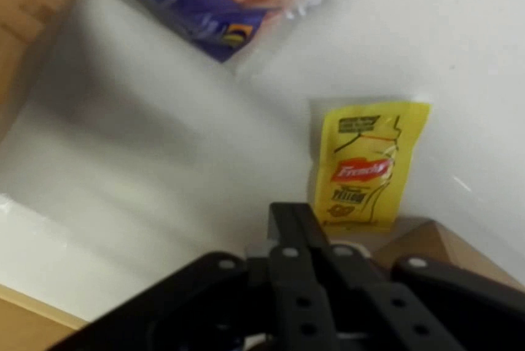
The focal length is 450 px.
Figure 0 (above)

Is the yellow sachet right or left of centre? Right.
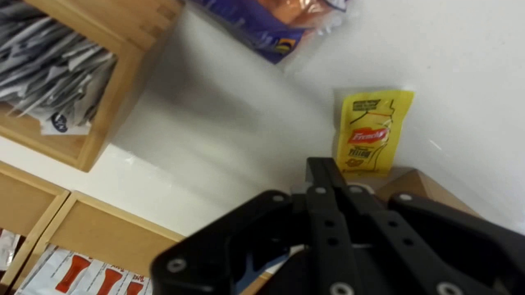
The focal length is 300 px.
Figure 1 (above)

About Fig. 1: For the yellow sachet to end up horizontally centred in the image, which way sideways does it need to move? Left.
